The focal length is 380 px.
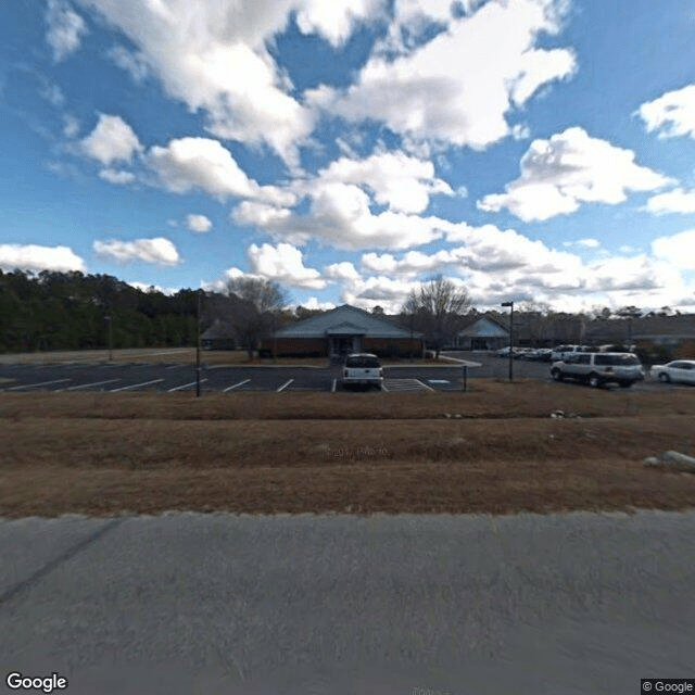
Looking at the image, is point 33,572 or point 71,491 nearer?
point 33,572

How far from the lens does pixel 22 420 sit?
980 centimetres

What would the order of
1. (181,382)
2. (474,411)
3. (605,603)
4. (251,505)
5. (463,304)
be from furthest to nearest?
1. (463,304)
2. (181,382)
3. (474,411)
4. (251,505)
5. (605,603)

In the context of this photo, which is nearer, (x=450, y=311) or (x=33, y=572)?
(x=33, y=572)

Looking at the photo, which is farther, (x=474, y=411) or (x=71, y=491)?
(x=474, y=411)

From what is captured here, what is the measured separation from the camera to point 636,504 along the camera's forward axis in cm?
427

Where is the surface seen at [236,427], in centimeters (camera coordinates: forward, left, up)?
(866, 254, -182)

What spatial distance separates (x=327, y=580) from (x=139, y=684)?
1309 millimetres

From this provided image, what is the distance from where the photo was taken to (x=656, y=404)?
1311 cm

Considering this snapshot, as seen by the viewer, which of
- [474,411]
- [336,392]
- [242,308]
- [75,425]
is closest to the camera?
[75,425]

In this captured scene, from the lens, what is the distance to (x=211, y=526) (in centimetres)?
378

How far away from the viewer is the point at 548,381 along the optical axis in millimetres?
21156

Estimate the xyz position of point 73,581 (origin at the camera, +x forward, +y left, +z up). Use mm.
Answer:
(2943, 2131, -1819)

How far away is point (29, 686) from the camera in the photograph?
2059 mm

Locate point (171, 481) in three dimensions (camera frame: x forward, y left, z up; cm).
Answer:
(510, 238, -181)

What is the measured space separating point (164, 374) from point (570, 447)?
77.7ft

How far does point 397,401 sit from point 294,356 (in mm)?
27285

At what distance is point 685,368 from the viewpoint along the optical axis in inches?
811

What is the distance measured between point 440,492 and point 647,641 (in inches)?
93.6

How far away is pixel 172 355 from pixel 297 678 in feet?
174

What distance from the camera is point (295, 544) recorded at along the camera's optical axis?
135 inches

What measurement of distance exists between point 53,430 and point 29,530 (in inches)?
224

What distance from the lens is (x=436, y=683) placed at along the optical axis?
2047 mm
